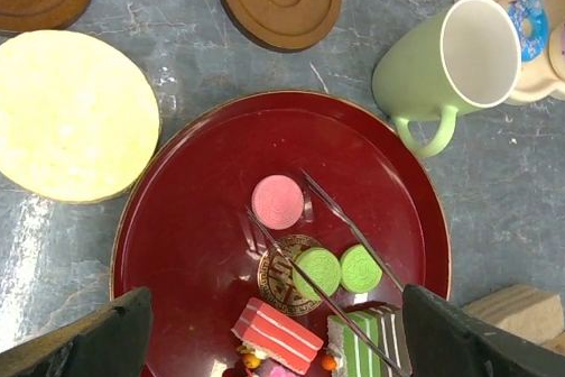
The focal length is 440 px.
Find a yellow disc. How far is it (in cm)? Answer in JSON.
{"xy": [64, 109], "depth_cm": 27.0}
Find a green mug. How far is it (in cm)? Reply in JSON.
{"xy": [462, 66], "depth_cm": 37.5}
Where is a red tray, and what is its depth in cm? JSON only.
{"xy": [186, 244], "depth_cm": 34.1}
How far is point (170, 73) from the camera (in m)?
0.334
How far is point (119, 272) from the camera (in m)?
0.310
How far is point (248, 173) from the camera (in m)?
0.359
